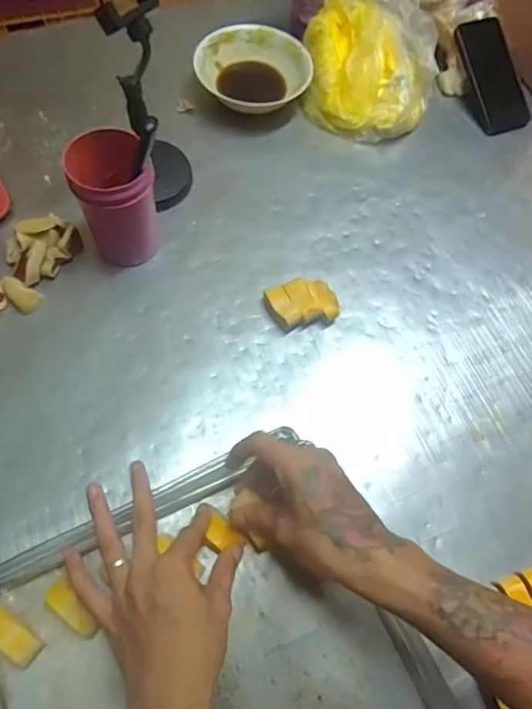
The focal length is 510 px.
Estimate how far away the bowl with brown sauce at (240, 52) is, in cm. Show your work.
Edges: (193, 67), (313, 67)
True span ≈ 18.2 cm
Apparent span = 313 - 193 = 120 px
Depth = focal length × true span / apparent span = 510 × 18.2 / 120 = 77.3 cm
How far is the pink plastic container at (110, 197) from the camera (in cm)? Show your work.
Edges: (88, 131), (147, 261)
True span ≈ 16.7 cm
Apparent span = √((147 - 88)² + (261 - 131)²) = 143 px
Depth = focal length × true span / apparent span = 510 × 16.7 / 143 = 59.6 cm
